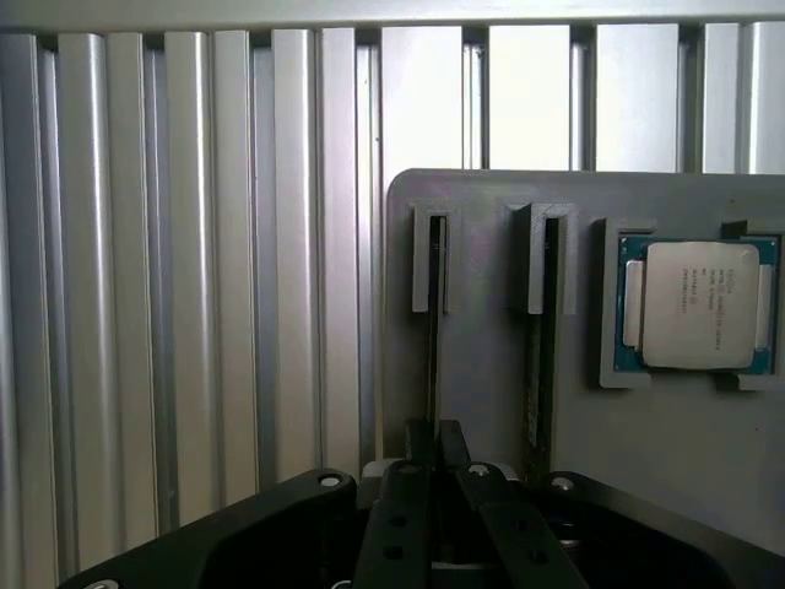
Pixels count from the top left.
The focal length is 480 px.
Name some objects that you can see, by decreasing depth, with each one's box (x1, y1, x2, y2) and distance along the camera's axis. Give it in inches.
1. gray plastic tray: [383, 171, 785, 555], 6.9 in
2. silver computer processor: [640, 242, 759, 369], 6.2 in

